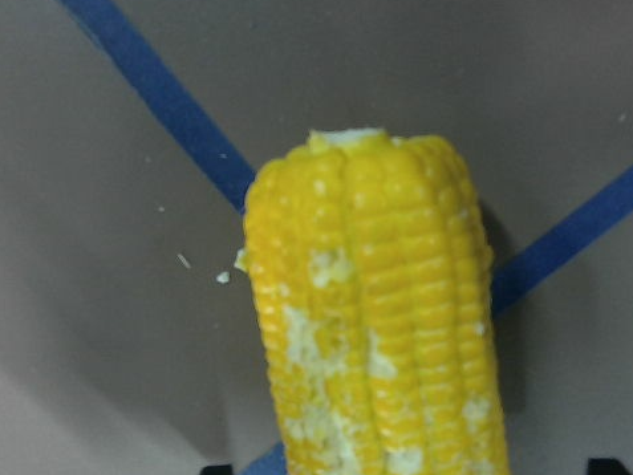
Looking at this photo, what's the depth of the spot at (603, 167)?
approximately 158mm
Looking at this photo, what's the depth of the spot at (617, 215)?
approximately 161mm
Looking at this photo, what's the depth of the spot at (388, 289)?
approximately 122mm
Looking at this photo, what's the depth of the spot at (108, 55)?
approximately 155mm
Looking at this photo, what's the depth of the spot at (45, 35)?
approximately 155mm
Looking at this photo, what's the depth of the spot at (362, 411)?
approximately 128mm
